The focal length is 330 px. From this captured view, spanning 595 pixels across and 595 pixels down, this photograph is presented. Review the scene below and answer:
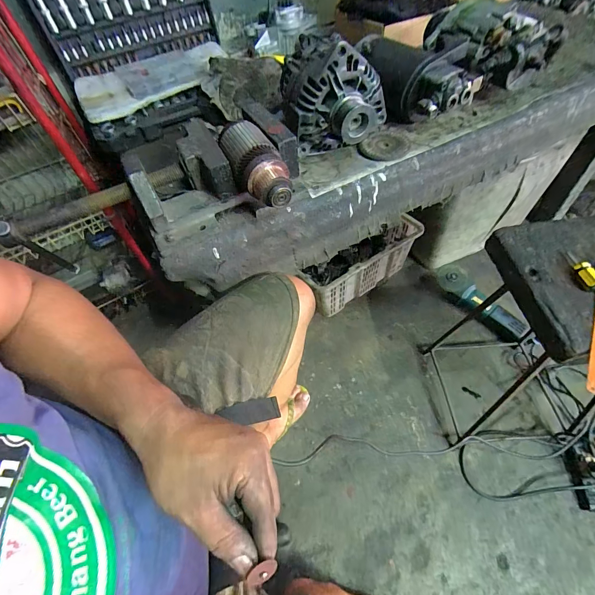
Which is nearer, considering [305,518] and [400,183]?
[400,183]

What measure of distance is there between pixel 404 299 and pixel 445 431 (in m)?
0.41

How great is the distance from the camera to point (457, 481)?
31.01 inches

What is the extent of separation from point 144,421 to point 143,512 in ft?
0.24

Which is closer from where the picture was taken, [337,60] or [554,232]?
[337,60]

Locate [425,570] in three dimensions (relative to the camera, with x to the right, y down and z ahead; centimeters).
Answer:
(26.2, 55.6, 70.6)

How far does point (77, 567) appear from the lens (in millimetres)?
226

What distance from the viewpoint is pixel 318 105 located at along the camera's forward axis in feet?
1.74

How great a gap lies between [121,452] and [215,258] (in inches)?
11.88

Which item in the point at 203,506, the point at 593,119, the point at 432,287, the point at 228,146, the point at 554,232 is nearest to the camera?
the point at 203,506

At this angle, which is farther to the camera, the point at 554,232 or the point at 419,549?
the point at 419,549

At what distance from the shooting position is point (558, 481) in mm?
769

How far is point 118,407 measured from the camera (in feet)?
0.96

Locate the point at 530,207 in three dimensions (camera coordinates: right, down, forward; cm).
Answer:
(70.9, -27.9, 101.4)

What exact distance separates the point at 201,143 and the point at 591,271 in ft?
2.01

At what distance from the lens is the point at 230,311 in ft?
1.64

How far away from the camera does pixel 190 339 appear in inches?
19.09

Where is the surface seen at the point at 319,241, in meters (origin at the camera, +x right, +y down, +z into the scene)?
(0.040, -0.104, 0.604)

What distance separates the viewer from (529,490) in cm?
76.7

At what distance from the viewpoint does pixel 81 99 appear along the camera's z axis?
71.6 centimetres

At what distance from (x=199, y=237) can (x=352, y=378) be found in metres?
0.63

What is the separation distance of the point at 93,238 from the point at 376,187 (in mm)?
866

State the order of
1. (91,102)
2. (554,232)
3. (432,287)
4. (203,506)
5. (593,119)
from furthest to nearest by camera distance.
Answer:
(432,287)
(593,119)
(91,102)
(554,232)
(203,506)
